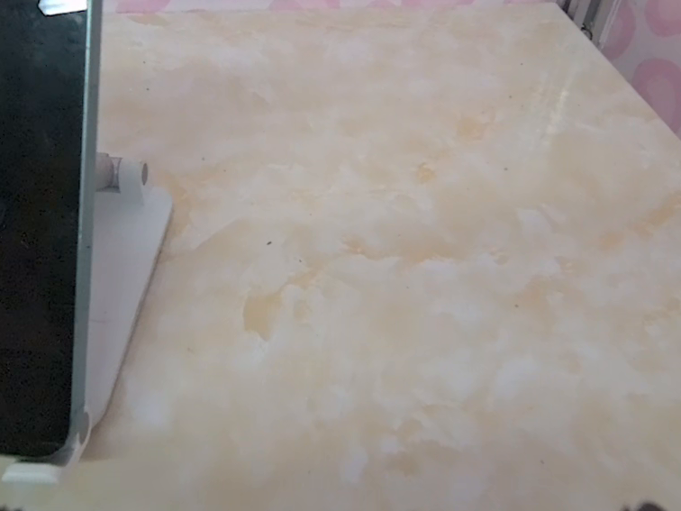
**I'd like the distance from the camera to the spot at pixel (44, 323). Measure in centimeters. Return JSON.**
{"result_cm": 16.8}

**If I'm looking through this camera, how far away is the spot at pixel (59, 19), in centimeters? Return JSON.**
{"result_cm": 15.0}

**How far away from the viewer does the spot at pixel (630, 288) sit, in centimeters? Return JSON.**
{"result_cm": 26.5}

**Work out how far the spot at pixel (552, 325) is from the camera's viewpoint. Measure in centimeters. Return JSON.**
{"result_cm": 24.8}

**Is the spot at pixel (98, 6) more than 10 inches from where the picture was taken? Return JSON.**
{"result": false}

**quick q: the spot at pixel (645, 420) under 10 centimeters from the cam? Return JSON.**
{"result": false}

